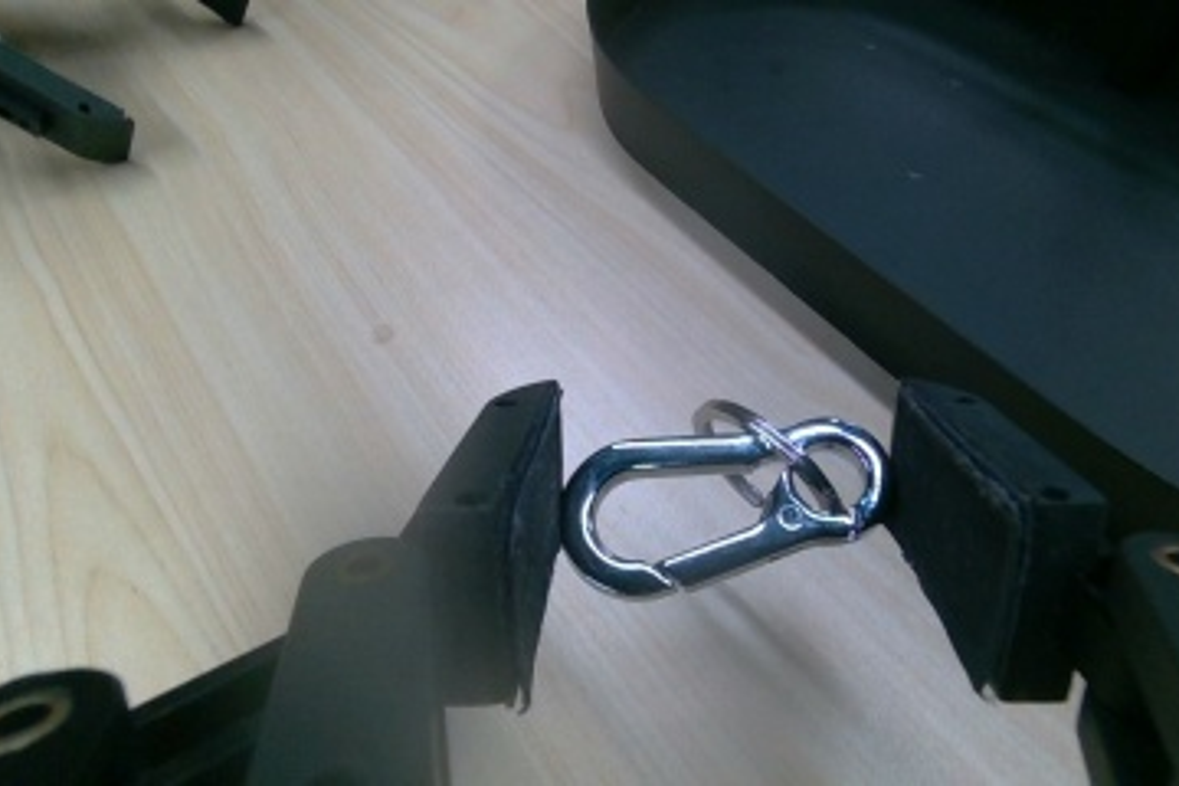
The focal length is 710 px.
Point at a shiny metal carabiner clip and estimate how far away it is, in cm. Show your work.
Pixel: (794, 528)
Opposite edges: (565, 527), (884, 492)
Span in pixels = sqrt((884 - 565)^2 + (527 - 492)^2) = 321 px
Real span ≈ 4.2 cm
Depth = focal length * real span / span in pixels = 710 * 4.2 / 321 = 9.3 cm
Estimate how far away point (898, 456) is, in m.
0.097
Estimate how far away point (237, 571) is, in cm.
15.7
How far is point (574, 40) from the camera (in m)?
0.258
